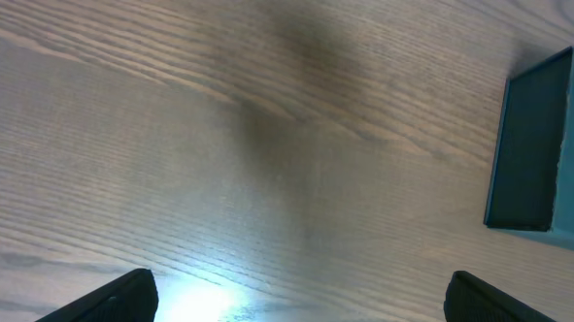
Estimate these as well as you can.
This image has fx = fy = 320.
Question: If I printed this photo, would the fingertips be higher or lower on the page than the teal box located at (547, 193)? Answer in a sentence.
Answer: The fingertips are lower in the photo.

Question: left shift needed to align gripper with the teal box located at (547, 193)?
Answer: No.

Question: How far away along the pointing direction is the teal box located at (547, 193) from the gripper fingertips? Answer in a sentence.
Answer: Along the tool axis, the teal box located at (547, 193) sits beyond the tool tip by 18.4 centimeters.

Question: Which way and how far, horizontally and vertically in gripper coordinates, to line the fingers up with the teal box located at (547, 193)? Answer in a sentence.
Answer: In gripper coordinates, pointing the fingers straight at the teal box located at (547, 193) calls for a shift of 23.2 centimeters to the right and 7.1 centimeters down.

